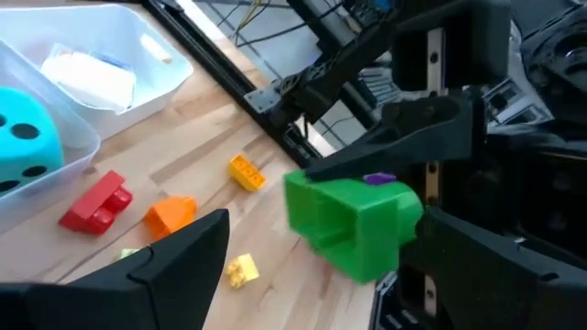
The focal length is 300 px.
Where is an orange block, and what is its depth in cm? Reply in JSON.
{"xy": [170, 214], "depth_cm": 34.0}
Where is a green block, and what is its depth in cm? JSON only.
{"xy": [355, 218], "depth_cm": 10.4}
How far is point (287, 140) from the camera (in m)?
0.628
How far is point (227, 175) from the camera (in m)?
0.479
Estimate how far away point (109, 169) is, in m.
0.356
